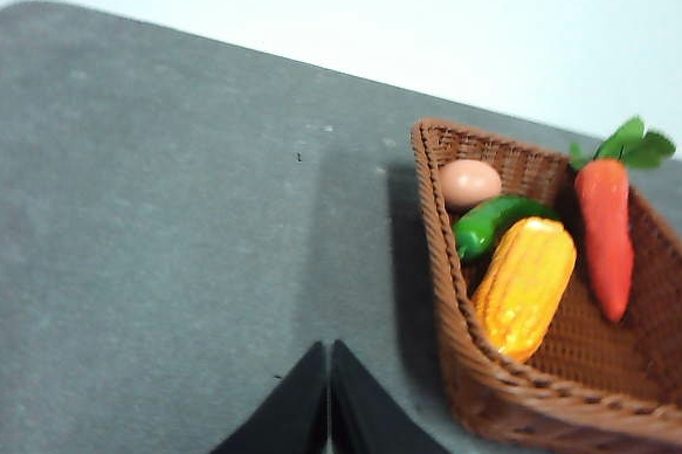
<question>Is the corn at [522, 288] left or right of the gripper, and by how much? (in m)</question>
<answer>Right: 0.105 meters.</answer>
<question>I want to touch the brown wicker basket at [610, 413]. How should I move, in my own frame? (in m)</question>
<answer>Right: 0.113 meters / down: 0.075 meters / forward: 0.071 meters.</answer>
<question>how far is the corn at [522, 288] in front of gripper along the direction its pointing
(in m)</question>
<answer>0.158 meters.</answer>
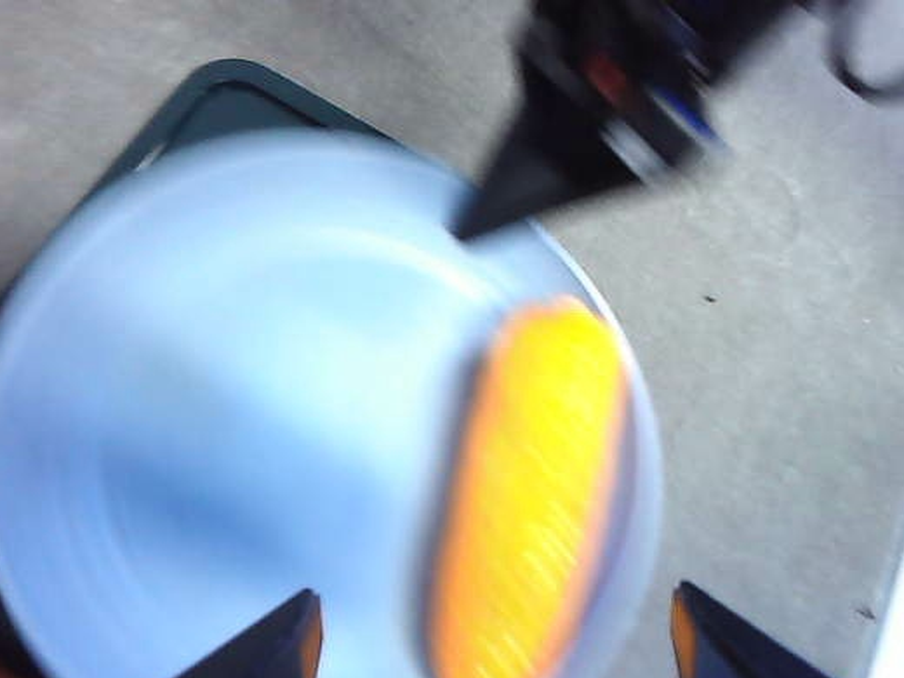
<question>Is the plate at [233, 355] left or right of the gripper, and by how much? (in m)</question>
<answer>Left: 0.086 meters.</answer>
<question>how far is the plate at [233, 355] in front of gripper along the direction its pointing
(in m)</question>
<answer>0.139 meters.</answer>
